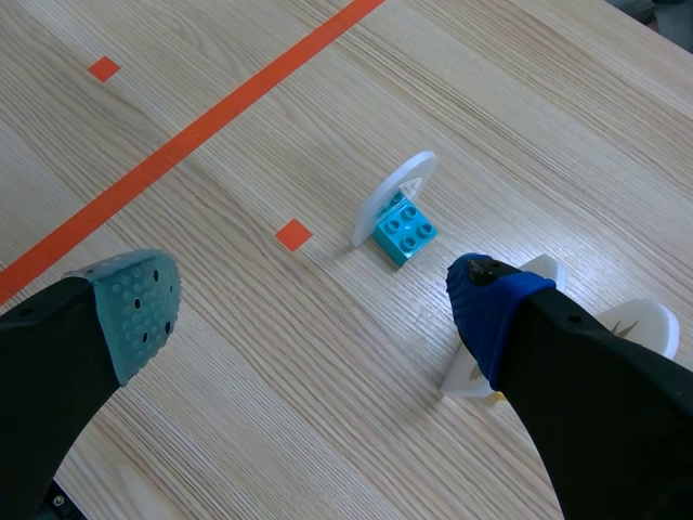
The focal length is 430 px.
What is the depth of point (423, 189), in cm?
33.3
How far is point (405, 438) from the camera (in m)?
0.271
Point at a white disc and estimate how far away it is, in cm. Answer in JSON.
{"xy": [409, 178], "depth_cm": 24.6}
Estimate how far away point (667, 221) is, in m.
0.340
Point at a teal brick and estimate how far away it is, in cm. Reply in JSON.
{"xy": [403, 232], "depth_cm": 29.3}
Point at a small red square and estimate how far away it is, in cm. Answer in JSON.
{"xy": [292, 235], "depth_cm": 31.1}
